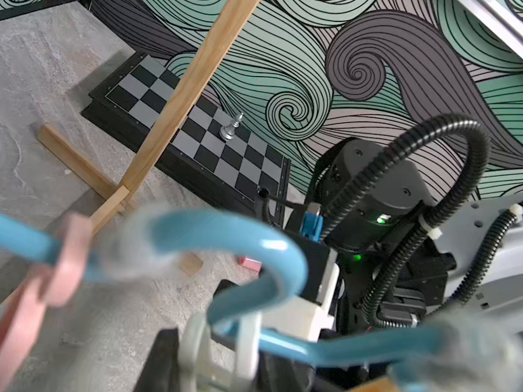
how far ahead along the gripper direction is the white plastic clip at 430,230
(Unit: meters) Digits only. 0.136
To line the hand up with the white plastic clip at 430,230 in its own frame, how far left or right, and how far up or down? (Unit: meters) 0.157 right; 0.074 down
